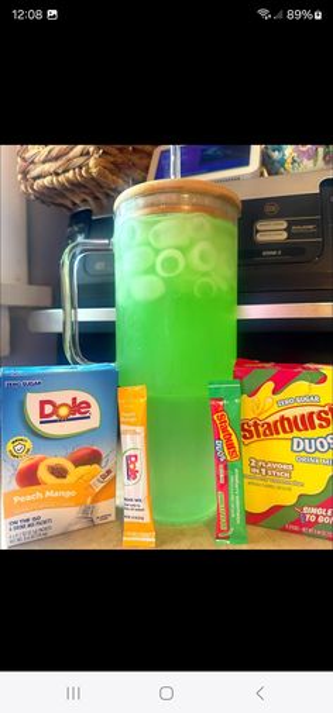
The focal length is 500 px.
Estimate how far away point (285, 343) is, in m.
0.682
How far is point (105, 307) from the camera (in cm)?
59.2
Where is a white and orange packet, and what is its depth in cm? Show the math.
Pixel: (136, 468)
Edge pixels: (131, 386), (140, 547)
Size in pixels = sqrt((140 - 131)^2 + (547 - 386)^2) = 161 px
Real size: about 12.1 cm
Distance = focal length * real size / size in pixels = 500 * 12.1 / 161 = 37.6 cm
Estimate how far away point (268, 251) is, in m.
0.521
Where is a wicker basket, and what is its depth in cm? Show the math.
Pixel: (81, 174)
Edge pixels: (19, 176), (147, 169)
Size in pixels = sqrt((147 - 19)^2 + (176 - 169)^2) = 128 px
Real size: about 14.6 cm
Distance = focal length * real size / size in pixels = 500 * 14.6 / 128 = 57.0 cm
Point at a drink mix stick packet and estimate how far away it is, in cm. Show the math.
Pixel: (227, 462)
Edge pixels: (223, 382), (232, 543)
Size in pixels = sqrt((232 - 223)^2 + (543 - 382)^2) = 161 px
Real size: about 12.1 cm
Distance = focal length * real size / size in pixels = 500 * 12.1 / 161 = 37.6 cm
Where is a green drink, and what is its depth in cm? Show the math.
Pixel: (177, 329)
Edge pixels: (174, 182), (179, 523)
Size in pixels = sqrt((179 - 174)^2 + (523 - 182)^2) = 341 px
Real size: about 26.9 cm
Distance = focal length * real size / size in pixels = 500 * 26.9 / 341 = 39.4 cm
